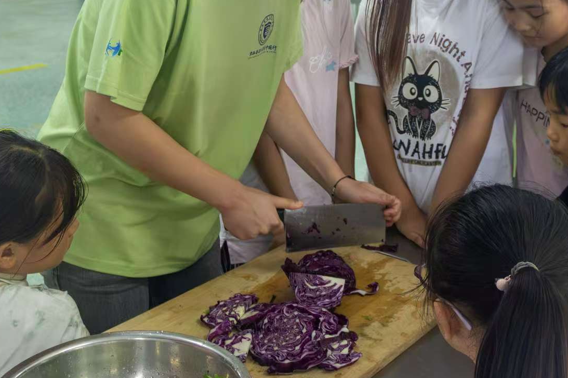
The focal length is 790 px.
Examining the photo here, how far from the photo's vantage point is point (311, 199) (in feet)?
6.62

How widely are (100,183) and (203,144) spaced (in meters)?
0.21

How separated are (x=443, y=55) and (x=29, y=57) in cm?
526

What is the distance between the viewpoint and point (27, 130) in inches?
186

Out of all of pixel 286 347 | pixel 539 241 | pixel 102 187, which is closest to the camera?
pixel 539 241

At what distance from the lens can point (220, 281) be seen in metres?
1.51

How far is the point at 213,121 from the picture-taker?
1463mm

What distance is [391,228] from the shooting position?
6.01 ft

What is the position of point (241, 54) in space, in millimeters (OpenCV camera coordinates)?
(-76, -243, 1433)

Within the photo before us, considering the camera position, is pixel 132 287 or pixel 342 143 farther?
pixel 342 143

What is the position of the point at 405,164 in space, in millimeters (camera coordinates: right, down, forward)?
(301, -61, 1938)

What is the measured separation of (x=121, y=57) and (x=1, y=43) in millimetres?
6081

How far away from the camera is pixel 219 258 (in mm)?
1748

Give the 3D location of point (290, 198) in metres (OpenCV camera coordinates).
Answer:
(0.02, 0.02, 1.88)

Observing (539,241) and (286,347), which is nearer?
(539,241)

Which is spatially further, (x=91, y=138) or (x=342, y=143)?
(x=342, y=143)

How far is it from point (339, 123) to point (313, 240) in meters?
0.52

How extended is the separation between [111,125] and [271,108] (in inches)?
18.5

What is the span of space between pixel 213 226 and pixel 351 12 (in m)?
0.67

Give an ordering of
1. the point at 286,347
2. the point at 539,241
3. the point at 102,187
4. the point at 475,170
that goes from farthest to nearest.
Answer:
the point at 475,170, the point at 102,187, the point at 286,347, the point at 539,241

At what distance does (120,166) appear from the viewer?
1.46 m

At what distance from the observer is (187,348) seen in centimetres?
119

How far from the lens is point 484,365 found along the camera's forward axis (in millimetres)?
816
